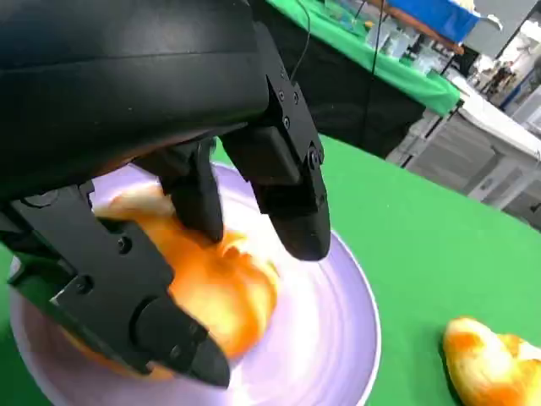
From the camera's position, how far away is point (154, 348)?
0.299 ft

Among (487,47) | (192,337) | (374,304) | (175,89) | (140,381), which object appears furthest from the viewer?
(487,47)

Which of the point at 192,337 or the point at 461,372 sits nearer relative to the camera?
the point at 192,337

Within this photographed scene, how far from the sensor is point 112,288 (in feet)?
0.27

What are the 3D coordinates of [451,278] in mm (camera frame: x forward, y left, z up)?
(326, -174, -74)

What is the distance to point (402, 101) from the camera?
2.855 ft

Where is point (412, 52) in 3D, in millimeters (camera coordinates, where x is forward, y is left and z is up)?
(862, -360, 399)

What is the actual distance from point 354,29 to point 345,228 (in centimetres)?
79.6

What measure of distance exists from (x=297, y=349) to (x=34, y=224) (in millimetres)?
161

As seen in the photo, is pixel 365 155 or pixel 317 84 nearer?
pixel 365 155

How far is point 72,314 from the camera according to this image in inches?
2.93

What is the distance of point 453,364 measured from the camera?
0.22 meters

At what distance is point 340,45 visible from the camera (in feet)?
2.60

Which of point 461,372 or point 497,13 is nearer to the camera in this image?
point 461,372

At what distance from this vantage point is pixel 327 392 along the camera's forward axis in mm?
169

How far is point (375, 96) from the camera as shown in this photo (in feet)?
2.84

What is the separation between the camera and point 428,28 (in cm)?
85.5

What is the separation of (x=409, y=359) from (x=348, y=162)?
0.27 m

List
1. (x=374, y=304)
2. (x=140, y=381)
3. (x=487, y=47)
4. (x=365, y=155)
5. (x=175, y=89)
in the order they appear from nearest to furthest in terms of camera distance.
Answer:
(x=175, y=89)
(x=140, y=381)
(x=374, y=304)
(x=365, y=155)
(x=487, y=47)

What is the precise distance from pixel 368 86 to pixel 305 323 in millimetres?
775

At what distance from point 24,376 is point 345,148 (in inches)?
16.81

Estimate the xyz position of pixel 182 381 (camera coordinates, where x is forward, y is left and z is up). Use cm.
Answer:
(15.2, 4.3, -8.2)

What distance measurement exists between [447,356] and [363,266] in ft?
0.29
